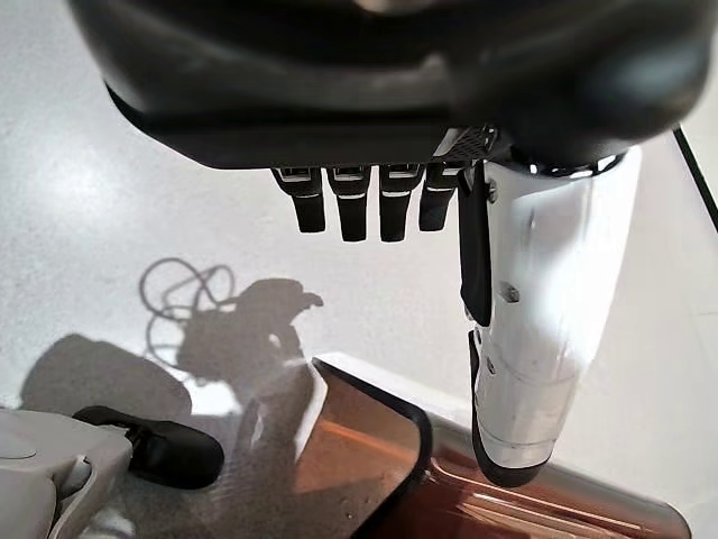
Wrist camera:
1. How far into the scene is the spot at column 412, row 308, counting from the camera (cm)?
About 63.8 cm
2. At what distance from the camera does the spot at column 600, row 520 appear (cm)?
About 26.4 cm
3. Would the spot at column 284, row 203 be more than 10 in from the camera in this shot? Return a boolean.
True
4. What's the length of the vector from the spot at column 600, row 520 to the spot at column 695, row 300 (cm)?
About 107.6 cm
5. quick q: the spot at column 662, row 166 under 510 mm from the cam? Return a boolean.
False
